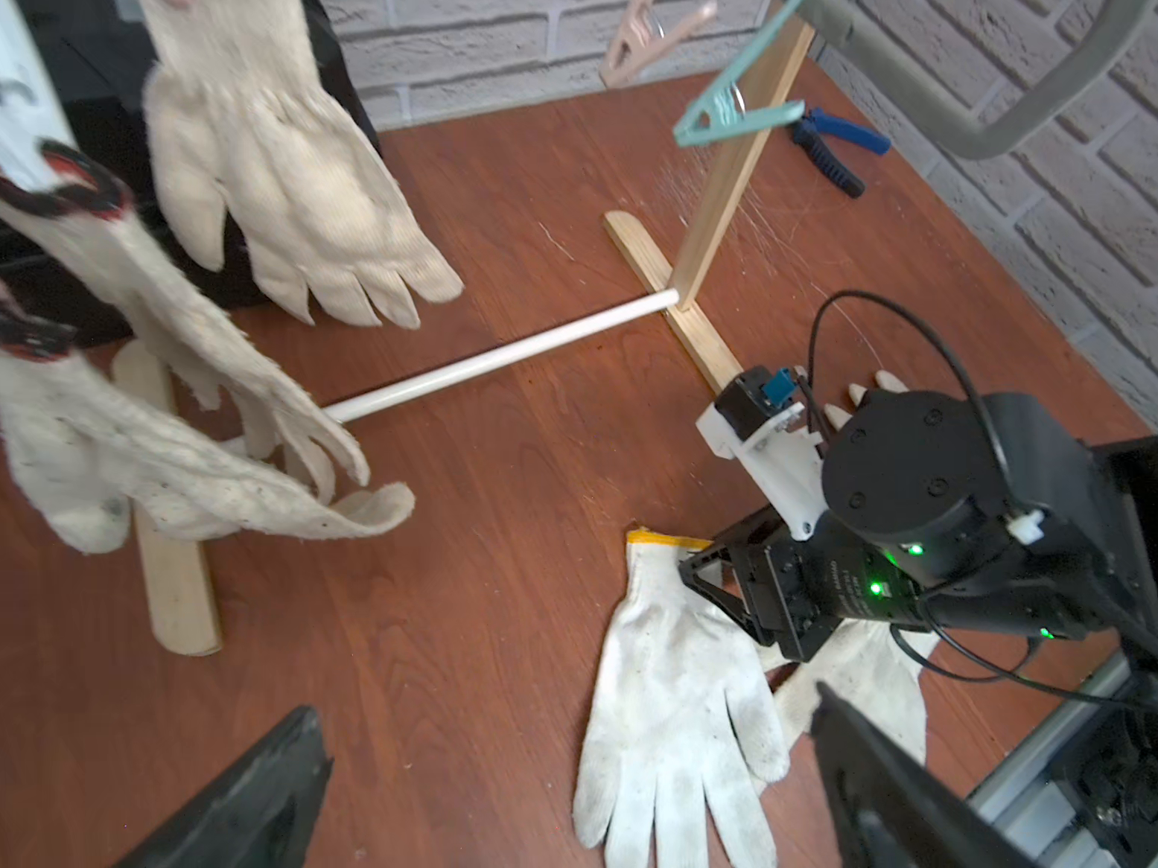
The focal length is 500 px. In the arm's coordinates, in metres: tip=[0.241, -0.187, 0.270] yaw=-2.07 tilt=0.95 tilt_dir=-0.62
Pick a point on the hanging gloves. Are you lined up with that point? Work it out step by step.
Hanging gloves: pixel (103, 454)
Going straight down, the gripper lands at: (507, 711)
Error right in the picture ~ -0.167 m
Error up in the picture ~ 0.084 m
Picture right, in the arm's axes = (cos(yaw), sin(yaw)) = (cos(-2.07), sin(-2.07)) = (-0.479, -0.878)
Picture up, in the arm's axes = (-sin(yaw), cos(yaw)) = (0.878, -0.479)
Move = error right * picture right + error up * picture up = -0.167 * (-0.479, -0.878) + 0.084 * (0.878, -0.479) = (0.154, 0.106) m
New position = tip + move = (0.241, -0.187) + (0.154, 0.106) = (0.395, -0.081) m
Distance to move = sqrt(0.154**2 + 0.106**2) = 0.187 m
Lined up (within 0.02 m)? 0.187 >= 0.02, so no
